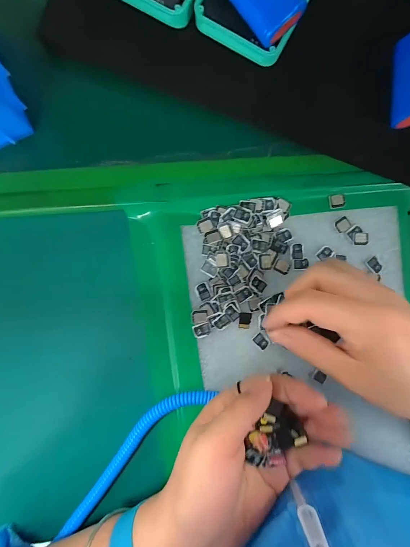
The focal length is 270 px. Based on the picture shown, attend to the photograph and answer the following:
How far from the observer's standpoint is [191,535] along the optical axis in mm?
158

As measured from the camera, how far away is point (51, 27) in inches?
8.32

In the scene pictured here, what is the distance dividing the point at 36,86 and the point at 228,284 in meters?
0.23

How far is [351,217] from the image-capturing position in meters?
0.25

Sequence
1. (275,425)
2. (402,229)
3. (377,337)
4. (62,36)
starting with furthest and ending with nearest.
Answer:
(402,229)
(62,36)
(275,425)
(377,337)

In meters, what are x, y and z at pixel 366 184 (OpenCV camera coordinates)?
(0.144, -0.079, 0.240)

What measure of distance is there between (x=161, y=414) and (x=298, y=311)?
0.494ft

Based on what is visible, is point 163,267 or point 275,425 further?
point 163,267

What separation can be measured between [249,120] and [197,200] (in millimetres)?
87

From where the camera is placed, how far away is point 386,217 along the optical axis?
25.0 centimetres

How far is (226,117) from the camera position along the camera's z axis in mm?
246

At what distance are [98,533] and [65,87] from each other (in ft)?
1.14

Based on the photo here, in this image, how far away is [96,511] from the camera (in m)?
0.23

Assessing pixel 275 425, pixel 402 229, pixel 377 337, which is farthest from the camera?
pixel 402 229

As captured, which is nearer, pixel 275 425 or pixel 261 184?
pixel 275 425

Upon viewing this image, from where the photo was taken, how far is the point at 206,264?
9.39 inches

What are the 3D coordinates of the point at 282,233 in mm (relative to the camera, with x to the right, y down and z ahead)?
(70, -36, 243)

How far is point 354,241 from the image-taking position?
0.25 meters

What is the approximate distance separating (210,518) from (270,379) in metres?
0.09

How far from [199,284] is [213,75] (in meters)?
0.18

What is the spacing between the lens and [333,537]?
5.59 inches

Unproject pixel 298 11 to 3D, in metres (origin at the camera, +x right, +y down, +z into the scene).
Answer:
(0.066, -0.183, 0.189)
